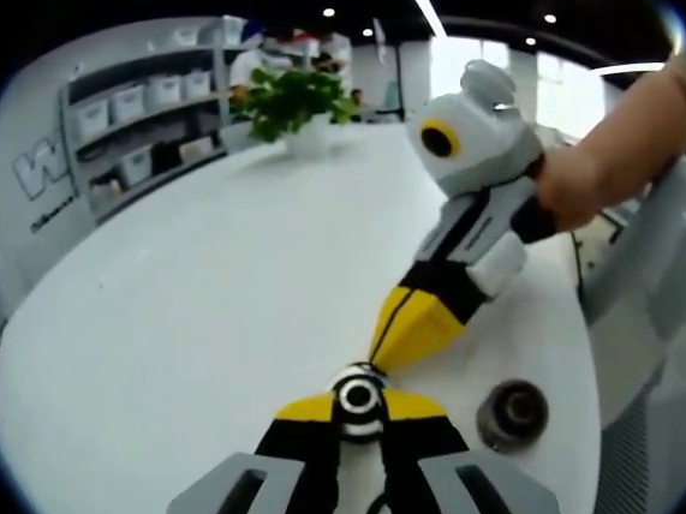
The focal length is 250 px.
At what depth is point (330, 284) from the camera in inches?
8.87

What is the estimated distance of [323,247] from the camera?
0.278 m

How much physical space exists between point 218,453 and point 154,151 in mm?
2322

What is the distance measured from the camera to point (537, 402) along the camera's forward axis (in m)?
0.090

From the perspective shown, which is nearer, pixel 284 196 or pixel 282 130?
pixel 284 196

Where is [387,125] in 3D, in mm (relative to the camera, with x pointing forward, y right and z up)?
(1425, 267, 824)

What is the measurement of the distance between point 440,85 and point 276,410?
5092 millimetres

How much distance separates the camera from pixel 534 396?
0.093m

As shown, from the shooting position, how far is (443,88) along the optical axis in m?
3.636

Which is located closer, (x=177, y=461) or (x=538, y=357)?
(x=177, y=461)

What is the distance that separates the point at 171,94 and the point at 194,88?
24.3cm

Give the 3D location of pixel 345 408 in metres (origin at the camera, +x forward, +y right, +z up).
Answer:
(0.111, 0.001, -0.075)

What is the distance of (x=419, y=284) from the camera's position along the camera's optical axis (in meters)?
0.141

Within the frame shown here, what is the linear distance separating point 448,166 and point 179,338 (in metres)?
0.250

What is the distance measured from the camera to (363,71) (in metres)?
3.736

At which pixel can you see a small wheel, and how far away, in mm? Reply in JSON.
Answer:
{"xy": [357, 393], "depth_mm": 119}

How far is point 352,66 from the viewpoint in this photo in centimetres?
374.4

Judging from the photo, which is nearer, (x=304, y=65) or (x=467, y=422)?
(x=467, y=422)
